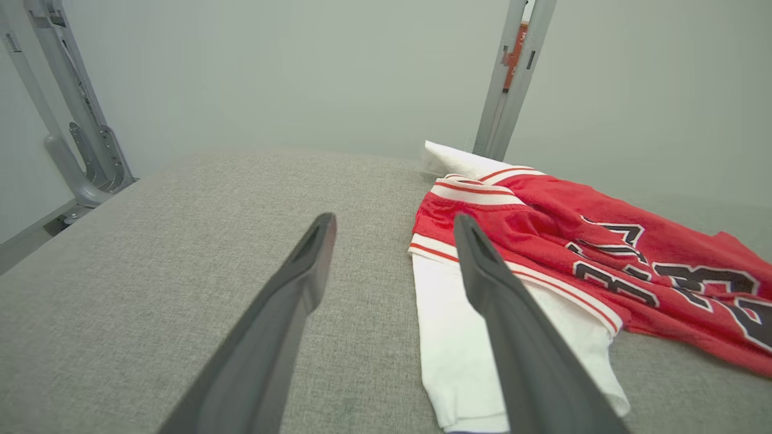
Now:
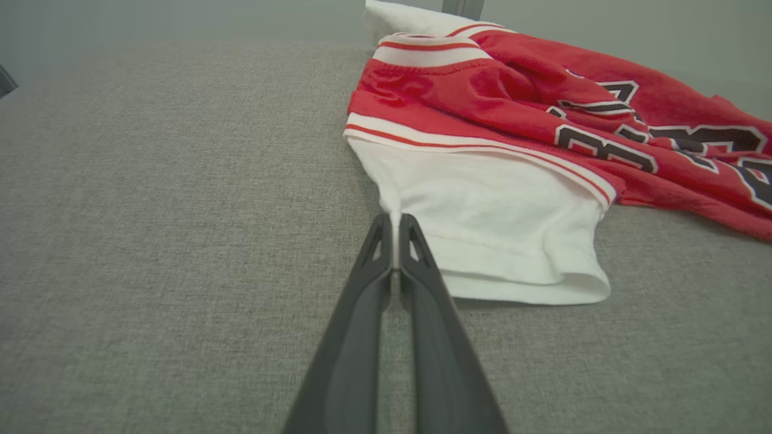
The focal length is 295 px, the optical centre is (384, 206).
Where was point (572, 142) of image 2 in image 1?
[586, 275]
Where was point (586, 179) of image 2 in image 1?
[597, 309]
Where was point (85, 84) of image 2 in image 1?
[210, 183]
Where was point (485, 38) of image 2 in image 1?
[517, 181]
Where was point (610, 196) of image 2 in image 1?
[617, 325]
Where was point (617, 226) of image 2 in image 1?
[625, 351]
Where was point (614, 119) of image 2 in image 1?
[621, 259]
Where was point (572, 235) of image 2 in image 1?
[590, 358]
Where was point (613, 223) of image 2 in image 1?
[622, 348]
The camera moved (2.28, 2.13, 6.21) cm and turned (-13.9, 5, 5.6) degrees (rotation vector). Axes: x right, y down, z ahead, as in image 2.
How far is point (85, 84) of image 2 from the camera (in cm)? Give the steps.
Match in image 1: (210, 183)
Lens distortion: too large to triangulate
Depth ≈ 23.8 cm
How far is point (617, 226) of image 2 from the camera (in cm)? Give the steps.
Match in image 1: (625, 351)
Lens distortion: too large to triangulate
Depth ≈ 15.8 cm
